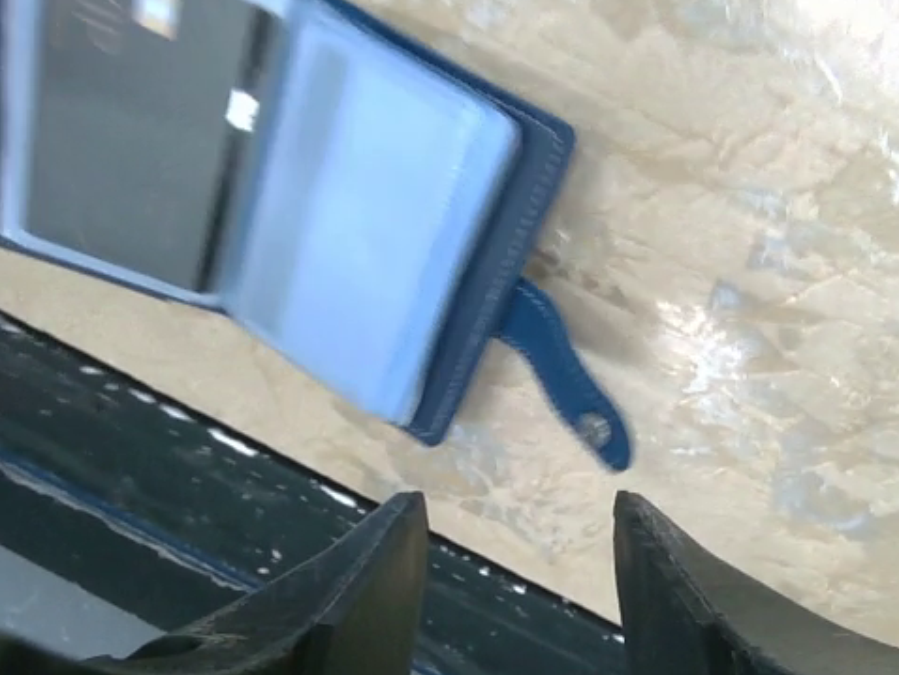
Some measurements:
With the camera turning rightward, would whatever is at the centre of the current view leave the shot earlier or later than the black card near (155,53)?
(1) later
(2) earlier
1

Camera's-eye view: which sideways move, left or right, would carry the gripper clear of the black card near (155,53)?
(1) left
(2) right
2

